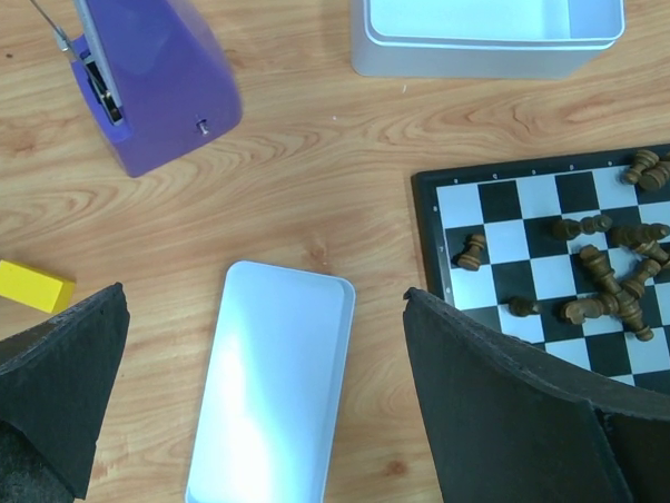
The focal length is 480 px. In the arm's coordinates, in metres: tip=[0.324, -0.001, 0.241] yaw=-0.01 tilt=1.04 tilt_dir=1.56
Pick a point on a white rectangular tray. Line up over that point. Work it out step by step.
White rectangular tray: pixel (286, 311)
Going straight down, the gripper lands at: (266, 305)
Offset right in the image ≈ 0.015 m
Offset up in the image ≈ -0.004 m
Image right, in the arm's axes = (cos(yaw), sin(yaw)) = (cos(-0.01), sin(-0.01)) = (1.000, -0.010)
Image up, in the arm's axes = (-sin(yaw), cos(yaw)) = (0.010, 1.000)
Move = offset right · image right + offset up · image up = 0.015 · (1.000, -0.010) + (-0.004) · (0.010, 1.000) = (0.015, -0.004) m
Goal = tip + move = (0.324, -0.001) + (0.015, -0.004) = (0.339, -0.005) m
Distance to move = √(0.015² + (-0.004)²) = 0.016 m
Lined up before moving (within 0.02 m)? 0.016 < 0.02, so yes
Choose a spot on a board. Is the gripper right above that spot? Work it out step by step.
Board: pixel (502, 201)
Going straight down, the gripper lands at: (266, 305)
Offset right in the image ≈ 0.183 m
Offset up in the image ≈ 0.083 m
Image right, in the arm's axes = (cos(yaw), sin(yaw)) = (cos(-0.01), sin(-0.01)) = (1.000, -0.010)
Image up, in the arm's axes = (-sin(yaw), cos(yaw)) = (0.010, 1.000)
Move = offset right · image right + offset up · image up = 0.183 · (1.000, -0.010) + 0.083 · (0.010, 1.000) = (0.184, 0.081) m
Goal = tip + move = (0.324, -0.001) + (0.184, 0.081) = (0.508, 0.080) m
Distance to move = √(0.184² + 0.081²) = 0.201 m
Lined up (within 0.02 m)? 0.201 ≥ 0.02, so no
